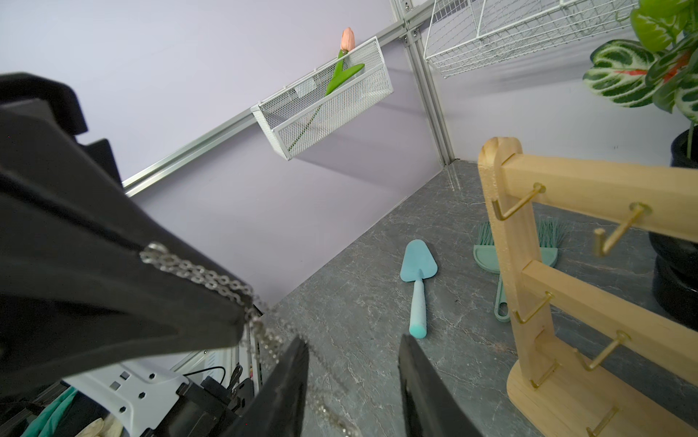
**Question:** In this image, how far are the gripper's fingertips from the teal trowel seen at [420, 267]?
a. 19.7 cm b. 40.8 cm c. 84.5 cm d. 175.0 cm
**Answer:** b. 40.8 cm

